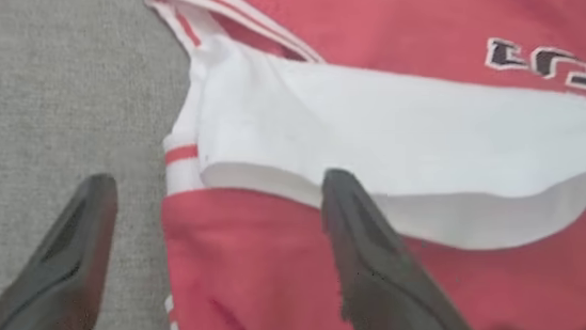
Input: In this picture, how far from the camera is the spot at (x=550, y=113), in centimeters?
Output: About 16.5 centimeters
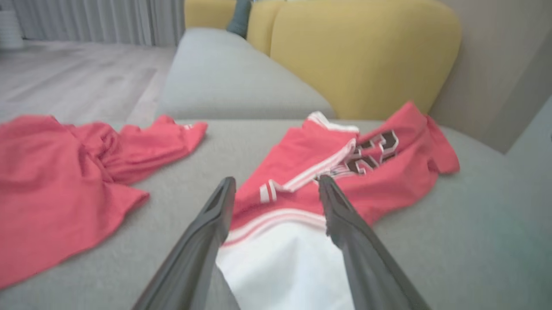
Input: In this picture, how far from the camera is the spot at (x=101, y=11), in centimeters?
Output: About 261.3 centimeters
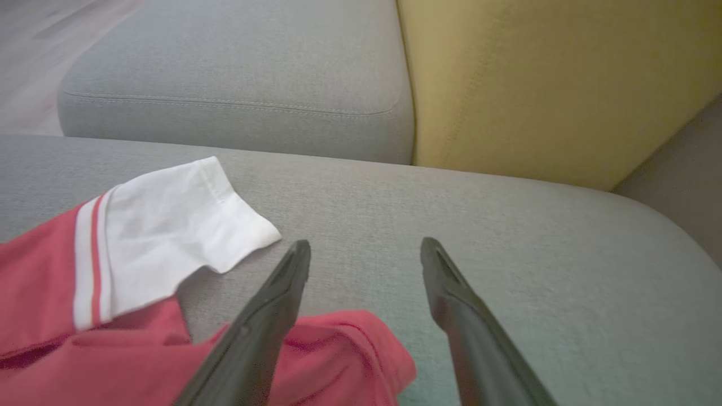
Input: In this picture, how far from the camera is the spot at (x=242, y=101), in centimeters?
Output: About 38.3 centimeters
